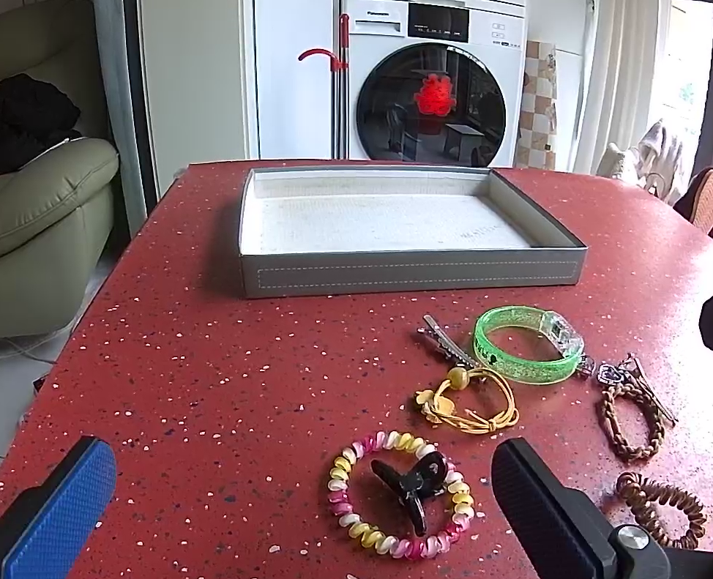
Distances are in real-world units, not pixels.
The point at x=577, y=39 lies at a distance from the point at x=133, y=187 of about 1624 mm.
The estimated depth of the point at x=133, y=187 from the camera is 1114 mm.
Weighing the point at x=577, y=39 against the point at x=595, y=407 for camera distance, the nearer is the point at x=595, y=407.
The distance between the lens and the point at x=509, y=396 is 238 mm.
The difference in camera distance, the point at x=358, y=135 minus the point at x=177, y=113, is 352 mm.
